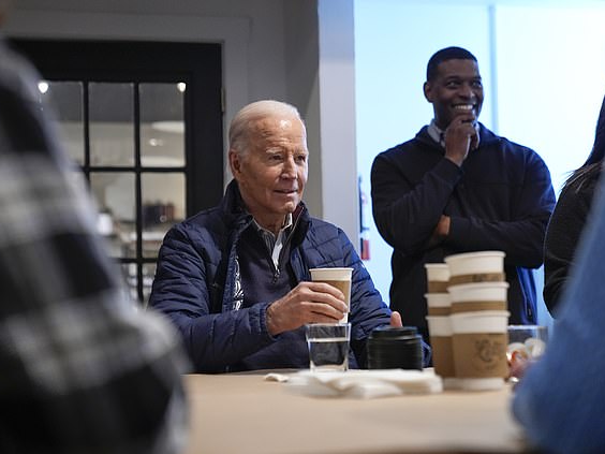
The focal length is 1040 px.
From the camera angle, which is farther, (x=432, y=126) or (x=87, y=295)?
(x=432, y=126)

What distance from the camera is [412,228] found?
3488 mm

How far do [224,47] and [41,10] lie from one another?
771mm

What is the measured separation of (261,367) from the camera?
2.61m

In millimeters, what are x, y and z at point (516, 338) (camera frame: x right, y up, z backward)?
(412, -215, -2010)

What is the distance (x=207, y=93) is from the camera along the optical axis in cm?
445

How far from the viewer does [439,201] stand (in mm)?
3493

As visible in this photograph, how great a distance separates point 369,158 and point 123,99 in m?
1.27

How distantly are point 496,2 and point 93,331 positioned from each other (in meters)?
4.00

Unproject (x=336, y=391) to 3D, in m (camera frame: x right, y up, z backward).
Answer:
(0.05, -0.26, -1.63)

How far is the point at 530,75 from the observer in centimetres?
527

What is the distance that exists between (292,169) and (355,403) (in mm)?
1476

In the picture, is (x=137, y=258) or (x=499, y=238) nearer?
(x=499, y=238)

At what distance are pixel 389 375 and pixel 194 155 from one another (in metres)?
2.86

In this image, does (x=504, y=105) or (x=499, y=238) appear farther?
(x=504, y=105)

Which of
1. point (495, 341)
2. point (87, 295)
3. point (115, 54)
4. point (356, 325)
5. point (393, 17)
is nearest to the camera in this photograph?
point (87, 295)

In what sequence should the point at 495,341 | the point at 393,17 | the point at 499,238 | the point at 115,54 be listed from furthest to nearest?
1. the point at 393,17
2. the point at 115,54
3. the point at 499,238
4. the point at 495,341

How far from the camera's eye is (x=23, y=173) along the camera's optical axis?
857 millimetres

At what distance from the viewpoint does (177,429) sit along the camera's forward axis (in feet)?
3.04

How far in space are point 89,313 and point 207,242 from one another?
1905 mm

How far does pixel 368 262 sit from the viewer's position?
5040 mm

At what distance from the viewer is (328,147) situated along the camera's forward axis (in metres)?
4.01

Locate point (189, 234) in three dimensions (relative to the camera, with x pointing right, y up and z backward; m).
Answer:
(-0.30, -0.02, -2.76)
